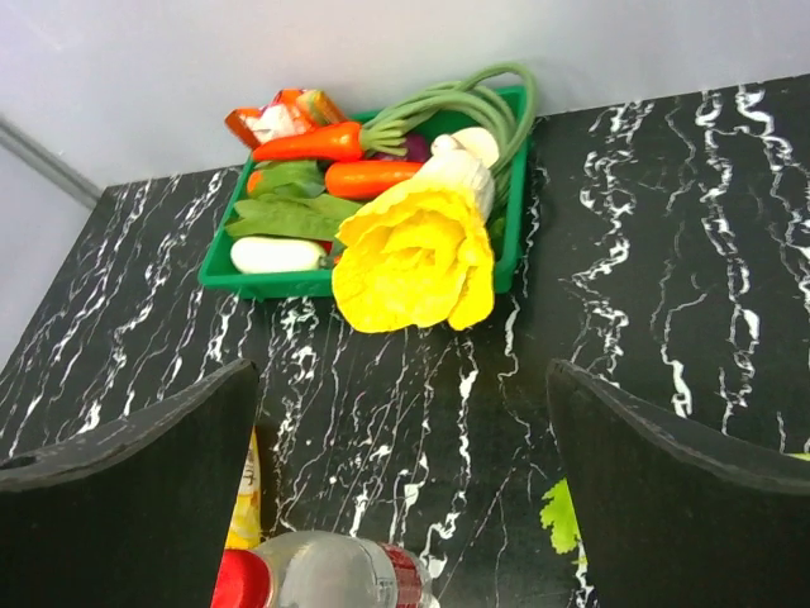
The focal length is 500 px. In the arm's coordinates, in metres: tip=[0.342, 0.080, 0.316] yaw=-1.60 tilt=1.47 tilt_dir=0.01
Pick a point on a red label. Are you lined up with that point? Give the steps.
Red label: at (409, 585)
Going straight down, the gripper lands at: (545, 535)
Error right in the picture: about -0.087 m
Error up in the picture: about -0.037 m
Picture right, in the arm's axes = (cos(yaw), sin(yaw)) = (cos(-1.60), sin(-1.60)) = (-0.029, -1.000)
Picture up, in the arm's axes = (-sin(yaw), cos(yaw)) = (1.000, -0.029)
Move = error right * picture right + error up * picture up = -0.087 * (-0.029, -1.000) + (-0.037) * (1.000, -0.029) = (-0.034, 0.088) m
New position = tip + move = (0.342, 0.080) + (-0.034, 0.088) = (0.308, 0.168) m
Distance to move = sqrt((-0.034)^2 + 0.088^2) = 0.094 m
Lined up (within 0.02 m)? 0.094 >= 0.02, so no
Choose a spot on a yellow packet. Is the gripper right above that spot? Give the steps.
Yellow packet: at (246, 522)
Going straight down, the gripper lands at: (545, 535)
Error right in the picture: about -0.248 m
Error up in the picture: about 0.019 m
Picture right, in the arm's axes = (cos(yaw), sin(yaw)) = (cos(-1.60), sin(-1.60)) = (-0.029, -1.000)
Picture up, in the arm's axes = (-sin(yaw), cos(yaw)) = (1.000, -0.029)
Move = error right * picture right + error up * picture up = -0.248 * (-0.029, -1.000) + 0.019 * (1.000, -0.029) = (0.026, 0.247) m
New position = tip + move = (0.342, 0.080) + (0.026, 0.247) = (0.368, 0.327) m
Distance to move = sqrt(0.026^2 + 0.247^2) = 0.248 m
Lined up (within 0.02 m)? 0.248 >= 0.02, so no
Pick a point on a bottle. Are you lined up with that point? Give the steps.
Bottle: at (299, 569)
Going straight down, the gripper lands at: (545, 535)
Error right in the picture: about -0.103 m
Error up in the picture: about -0.037 m
Picture right, in the arm's axes = (cos(yaw), sin(yaw)) = (cos(-1.60), sin(-1.60)) = (-0.029, -1.000)
Picture up, in the arm's axes = (-sin(yaw), cos(yaw)) = (1.000, -0.029)
Move = error right * picture right + error up * picture up = -0.103 * (-0.029, -1.000) + (-0.037) * (1.000, -0.029) = (-0.034, 0.104) m
New position = tip + move = (0.342, 0.080) + (-0.034, 0.104) = (0.308, 0.184) m
Distance to move = sqrt((-0.034)^2 + 0.104^2) = 0.109 m
Lined up (within 0.02 m)? 0.109 >= 0.02, so no
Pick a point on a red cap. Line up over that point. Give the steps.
Red cap: at (243, 579)
Going straight down, the gripper lands at: (545, 535)
Error right in the picture: about -0.104 m
Error up in the picture: about -0.045 m
Picture right, in the arm's axes = (cos(yaw), sin(yaw)) = (cos(-1.60), sin(-1.60)) = (-0.029, -1.000)
Picture up, in the arm's axes = (-sin(yaw), cos(yaw)) = (1.000, -0.029)
Move = error right * picture right + error up * picture up = -0.104 * (-0.029, -1.000) + (-0.045) * (1.000, -0.029) = (-0.042, 0.105) m
New position = tip + move = (0.342, 0.080) + (-0.042, 0.105) = (0.300, 0.185) m
Distance to move = sqrt((-0.042)^2 + 0.105^2) = 0.113 m
Lined up before moving (within 0.02 m)? 0.113 >= 0.02, so no
